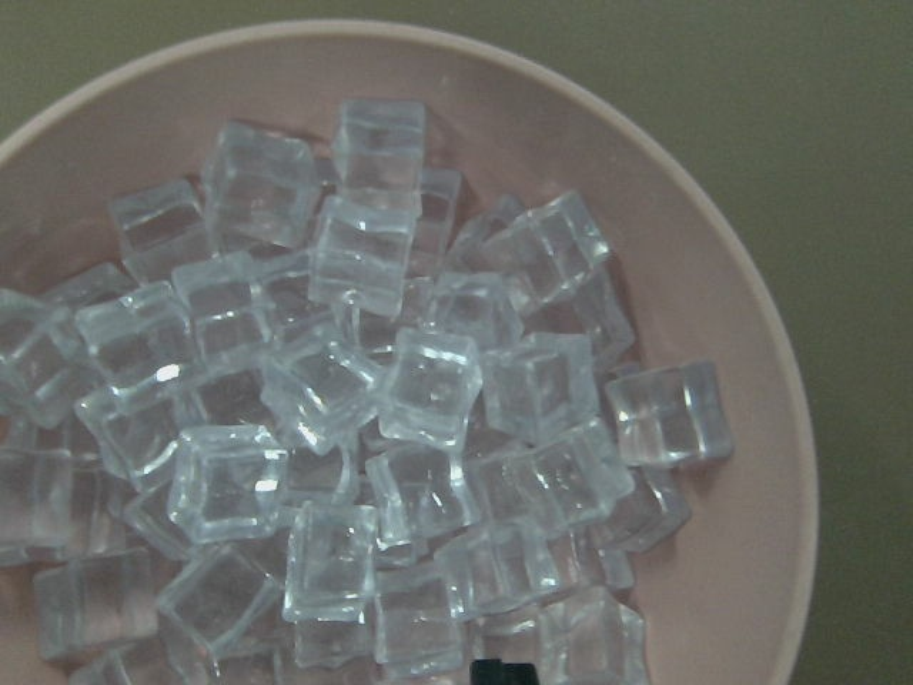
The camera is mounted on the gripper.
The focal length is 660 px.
Input: How wide does the ice located at column 230, row 467 measure in cm? Format: JSON
Output: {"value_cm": 3}
Input: Quick one: depth of the pink bowl in cm? Format: JSON
Output: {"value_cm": 17}
Input: From this vantage point, how far off is the ice located at column 230, row 467 in cm? Format: JSON
Output: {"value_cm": 17}
